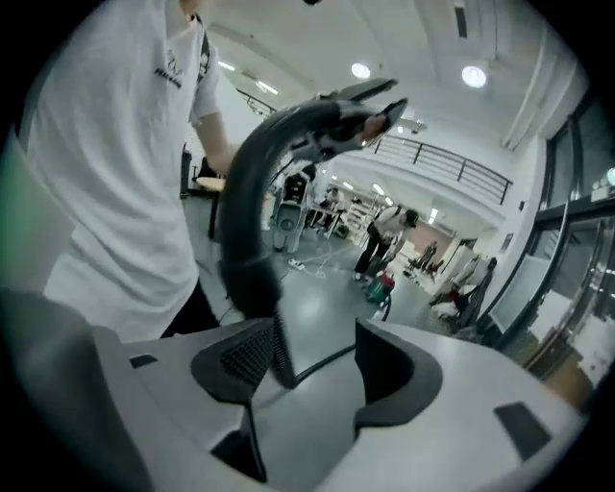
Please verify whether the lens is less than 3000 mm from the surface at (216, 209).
Yes

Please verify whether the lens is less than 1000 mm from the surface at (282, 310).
No

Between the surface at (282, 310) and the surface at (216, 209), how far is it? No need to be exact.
159 cm

